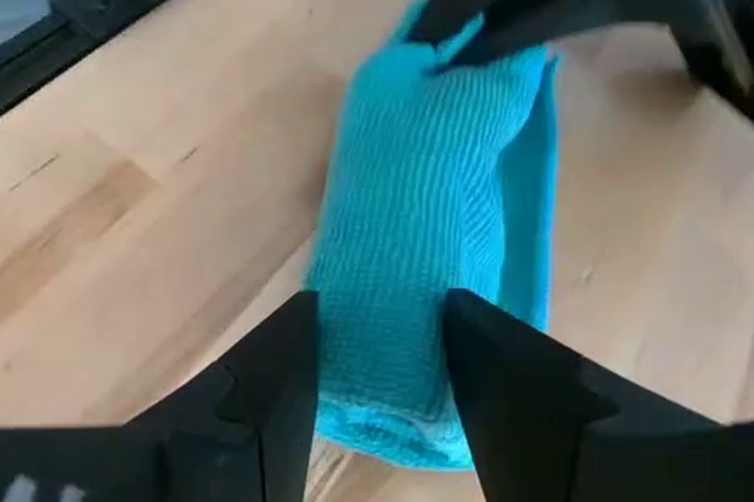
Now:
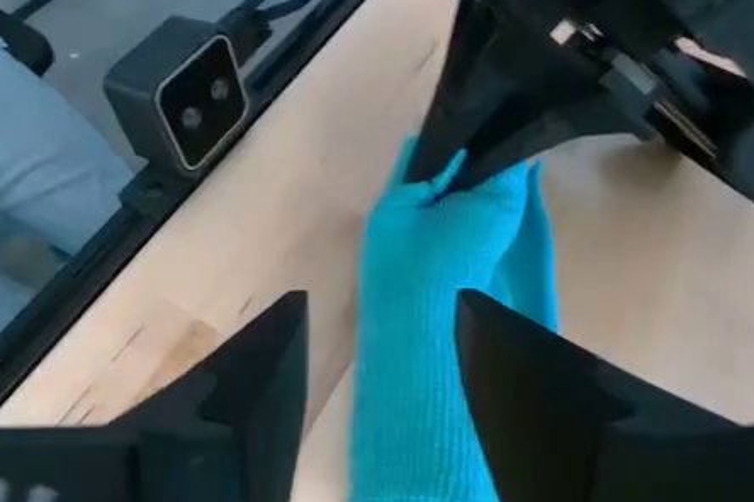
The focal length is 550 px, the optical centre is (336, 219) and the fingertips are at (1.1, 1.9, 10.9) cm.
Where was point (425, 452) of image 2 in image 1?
[390, 349]
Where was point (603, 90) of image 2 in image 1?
out of view
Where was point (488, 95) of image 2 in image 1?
out of view
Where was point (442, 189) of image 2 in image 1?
[447, 59]
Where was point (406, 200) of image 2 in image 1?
[406, 60]
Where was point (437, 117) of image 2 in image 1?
out of view
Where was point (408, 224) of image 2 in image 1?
[406, 83]
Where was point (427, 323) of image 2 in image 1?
[412, 195]
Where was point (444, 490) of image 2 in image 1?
[406, 390]
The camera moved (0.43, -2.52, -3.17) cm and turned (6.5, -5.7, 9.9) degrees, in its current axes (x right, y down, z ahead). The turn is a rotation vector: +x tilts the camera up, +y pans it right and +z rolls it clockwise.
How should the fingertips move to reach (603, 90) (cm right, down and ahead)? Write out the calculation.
Match in image 1: out of view, so can't triangulate
Depth ≈ 16.7 cm
Right of the camera = (x - centre x) * depth / focal length = (603 - 336) * 16.7 / 550 = 8.1 cm
Down from the camera = (y - centre y) * depth / focal length = (90 - 219) * 16.7 / 550 = -3.9 cm
From the fingertips = (right, down, depth) - fingertips = (8.1, -3.9, 16.7) - (1.1, 1.9, 10.9) = (7.0, -5.8, 5.8) cm
Between the fingers? no
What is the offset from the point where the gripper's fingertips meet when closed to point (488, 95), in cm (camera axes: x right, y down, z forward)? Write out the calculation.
Match in image 1: out of view, so can't triangulate
Depth ≈ 17.9 cm
Right of the camera = (x - centre x) * depth / focal length = (488 - 336) * 17.9 / 550 = 4.9 cm
Down from the camera = (y - centre y) * depth / focal length = (95 - 219) * 17.9 / 550 = -4.0 cm
From the fingertips = (right, down, depth) - fingertips = (4.9, -4.0, 17.9) - (1.1, 1.9, 10.9) = (3.8, -5.9, 7.0) cm
Between the fingers? no
